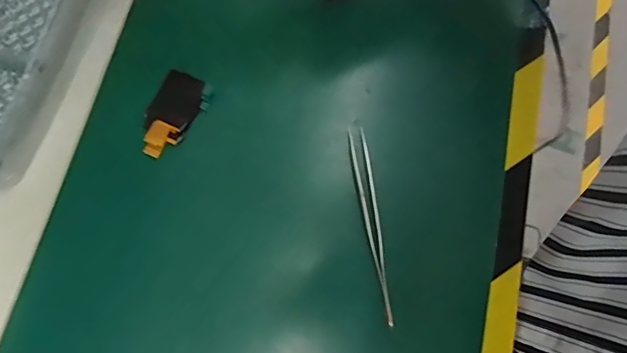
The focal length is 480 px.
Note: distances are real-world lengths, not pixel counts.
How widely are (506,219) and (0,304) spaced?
0.33m

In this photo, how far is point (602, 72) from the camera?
119.1cm

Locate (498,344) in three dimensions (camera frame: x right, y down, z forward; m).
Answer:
(0.113, 0.103, 0.296)

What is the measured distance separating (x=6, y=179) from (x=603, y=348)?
384mm

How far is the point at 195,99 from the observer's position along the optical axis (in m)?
0.33

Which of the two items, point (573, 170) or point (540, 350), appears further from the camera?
point (573, 170)

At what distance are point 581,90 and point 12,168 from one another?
1.20 meters

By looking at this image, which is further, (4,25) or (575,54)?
(575,54)

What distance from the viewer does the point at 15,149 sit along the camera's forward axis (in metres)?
0.31

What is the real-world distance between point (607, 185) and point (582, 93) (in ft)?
3.35

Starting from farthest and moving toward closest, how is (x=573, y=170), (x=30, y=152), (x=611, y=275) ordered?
(x=573, y=170), (x=30, y=152), (x=611, y=275)

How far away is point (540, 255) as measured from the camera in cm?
34.5

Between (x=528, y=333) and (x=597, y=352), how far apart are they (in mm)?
61

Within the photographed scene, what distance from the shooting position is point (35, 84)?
0.32 metres

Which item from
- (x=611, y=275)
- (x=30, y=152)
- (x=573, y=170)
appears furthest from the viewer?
(x=573, y=170)

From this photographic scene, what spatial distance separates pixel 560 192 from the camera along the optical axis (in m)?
1.09

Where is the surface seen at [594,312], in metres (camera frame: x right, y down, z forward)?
(0.180, 0.087, 0.310)

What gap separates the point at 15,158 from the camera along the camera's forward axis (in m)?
0.31

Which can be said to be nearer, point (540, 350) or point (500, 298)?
point (500, 298)

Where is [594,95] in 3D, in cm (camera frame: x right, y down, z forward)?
(69.7, -20.2, 120.2)

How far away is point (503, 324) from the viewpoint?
299 millimetres

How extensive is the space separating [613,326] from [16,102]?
39.6 centimetres

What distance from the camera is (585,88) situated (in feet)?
3.79
